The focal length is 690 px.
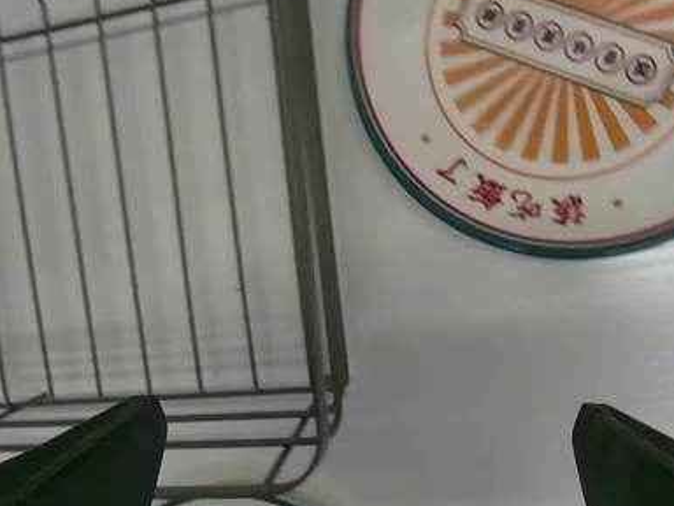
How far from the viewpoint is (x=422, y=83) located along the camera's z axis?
0.327 meters

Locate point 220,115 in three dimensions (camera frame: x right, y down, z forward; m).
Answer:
(-0.058, -0.068, 0.356)

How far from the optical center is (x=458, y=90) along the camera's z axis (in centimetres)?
32.1

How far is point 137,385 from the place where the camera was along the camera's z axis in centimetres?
37.6

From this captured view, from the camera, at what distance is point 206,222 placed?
1.183 feet

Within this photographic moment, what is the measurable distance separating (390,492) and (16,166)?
0.889 ft

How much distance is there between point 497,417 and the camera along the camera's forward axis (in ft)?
1.041

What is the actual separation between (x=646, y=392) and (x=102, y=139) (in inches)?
11.84

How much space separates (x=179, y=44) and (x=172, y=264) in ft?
0.365

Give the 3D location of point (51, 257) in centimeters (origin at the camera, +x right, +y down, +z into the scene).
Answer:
(-15.8, 0.3, 39.2)

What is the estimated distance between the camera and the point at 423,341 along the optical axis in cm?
32.8

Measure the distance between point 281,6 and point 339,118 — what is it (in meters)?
0.062

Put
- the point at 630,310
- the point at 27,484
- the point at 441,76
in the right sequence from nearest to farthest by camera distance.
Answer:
1. the point at 27,484
2. the point at 630,310
3. the point at 441,76

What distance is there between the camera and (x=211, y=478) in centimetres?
36.3

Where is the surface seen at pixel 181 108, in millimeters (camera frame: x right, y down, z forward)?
(-79, -73, 365)

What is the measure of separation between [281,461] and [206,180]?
148 millimetres

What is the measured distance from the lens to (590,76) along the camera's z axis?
0.304 meters

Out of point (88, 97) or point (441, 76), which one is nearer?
point (441, 76)

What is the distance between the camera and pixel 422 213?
328 mm

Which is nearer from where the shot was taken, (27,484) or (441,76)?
(27,484)

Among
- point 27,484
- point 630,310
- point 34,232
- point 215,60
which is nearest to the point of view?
point 27,484

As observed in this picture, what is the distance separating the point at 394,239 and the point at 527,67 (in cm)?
9.8

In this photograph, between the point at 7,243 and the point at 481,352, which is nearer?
the point at 481,352
